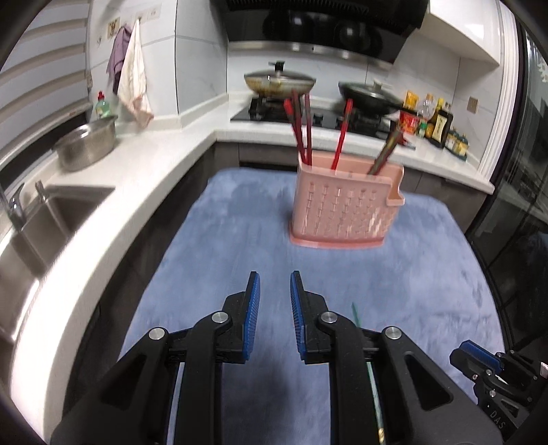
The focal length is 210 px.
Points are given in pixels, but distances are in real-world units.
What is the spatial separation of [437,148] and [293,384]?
47.60 inches

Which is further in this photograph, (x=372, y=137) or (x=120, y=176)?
(x=372, y=137)

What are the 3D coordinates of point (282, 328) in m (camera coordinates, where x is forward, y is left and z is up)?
(0.255, -0.010, -0.141)

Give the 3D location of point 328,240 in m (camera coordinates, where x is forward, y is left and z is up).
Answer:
(0.356, -0.094, -0.032)

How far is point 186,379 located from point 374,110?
984mm

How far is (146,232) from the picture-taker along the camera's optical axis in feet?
1.211

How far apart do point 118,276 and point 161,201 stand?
18.8 cm

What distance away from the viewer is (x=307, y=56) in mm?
876

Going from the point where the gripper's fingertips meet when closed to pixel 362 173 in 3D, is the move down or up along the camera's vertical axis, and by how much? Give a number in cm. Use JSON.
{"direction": "up", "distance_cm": 11.8}

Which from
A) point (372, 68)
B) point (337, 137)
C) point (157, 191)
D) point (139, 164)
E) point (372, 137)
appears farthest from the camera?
point (372, 68)

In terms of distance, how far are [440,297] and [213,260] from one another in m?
0.413

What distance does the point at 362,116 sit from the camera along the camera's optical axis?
0.815m

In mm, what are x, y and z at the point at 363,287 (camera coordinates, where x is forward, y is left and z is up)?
(305, -142, -104)

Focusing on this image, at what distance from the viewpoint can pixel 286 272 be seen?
321 millimetres

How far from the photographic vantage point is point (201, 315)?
25.8cm

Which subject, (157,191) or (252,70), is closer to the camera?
(157,191)

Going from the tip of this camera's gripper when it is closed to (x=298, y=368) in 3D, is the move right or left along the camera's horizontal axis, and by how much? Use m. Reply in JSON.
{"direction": "right", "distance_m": 0.030}

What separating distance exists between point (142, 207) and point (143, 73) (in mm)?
552

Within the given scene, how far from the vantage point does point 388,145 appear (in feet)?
0.950

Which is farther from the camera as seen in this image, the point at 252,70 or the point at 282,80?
the point at 252,70

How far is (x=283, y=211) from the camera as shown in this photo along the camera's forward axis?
16.80 inches

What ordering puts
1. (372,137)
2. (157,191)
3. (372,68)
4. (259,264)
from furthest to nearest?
(372,68), (372,137), (157,191), (259,264)

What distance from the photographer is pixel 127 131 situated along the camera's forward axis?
64.3cm

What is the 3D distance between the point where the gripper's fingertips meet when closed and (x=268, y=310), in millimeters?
167

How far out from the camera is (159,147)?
1.727ft

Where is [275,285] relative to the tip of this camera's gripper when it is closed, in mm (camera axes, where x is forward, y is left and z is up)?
(172, -1, -59)

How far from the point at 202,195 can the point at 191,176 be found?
0.133 metres
